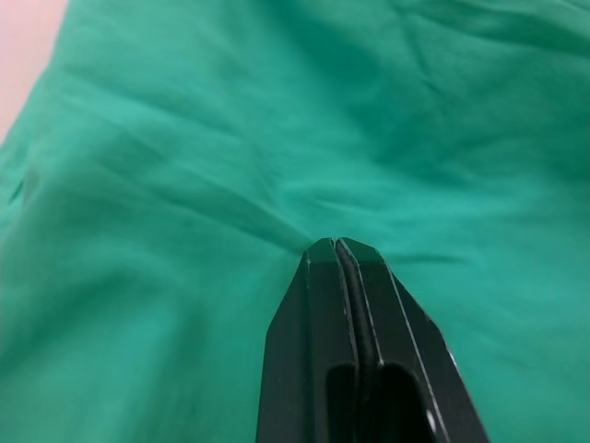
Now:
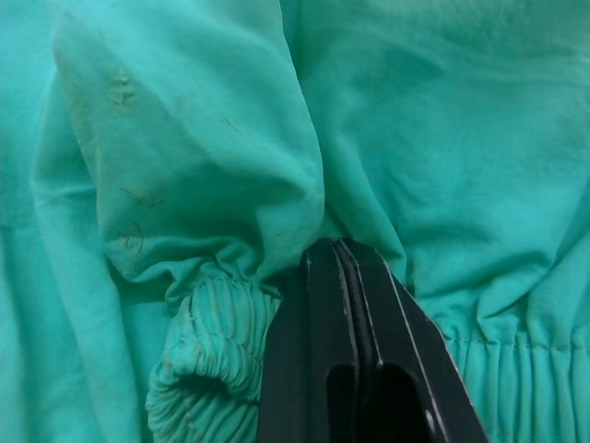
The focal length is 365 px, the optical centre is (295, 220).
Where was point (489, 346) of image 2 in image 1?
out of view
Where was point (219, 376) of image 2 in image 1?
out of view
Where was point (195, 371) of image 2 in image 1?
out of view
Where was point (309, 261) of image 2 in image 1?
on the gripper
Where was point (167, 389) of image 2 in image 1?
out of view
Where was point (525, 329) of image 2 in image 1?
out of view
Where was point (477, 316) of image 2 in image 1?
out of view
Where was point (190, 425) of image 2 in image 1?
out of view
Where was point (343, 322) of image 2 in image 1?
on the gripper
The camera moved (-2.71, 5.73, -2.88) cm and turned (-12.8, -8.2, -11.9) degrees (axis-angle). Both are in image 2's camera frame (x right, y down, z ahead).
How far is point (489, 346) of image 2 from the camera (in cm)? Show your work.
Same point in image 1: out of view, so can't triangulate
Estimated depth: about 8.2 cm
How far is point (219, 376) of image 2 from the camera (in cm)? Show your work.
Same point in image 1: out of view, so can't triangulate
Estimated depth: about 7.0 cm
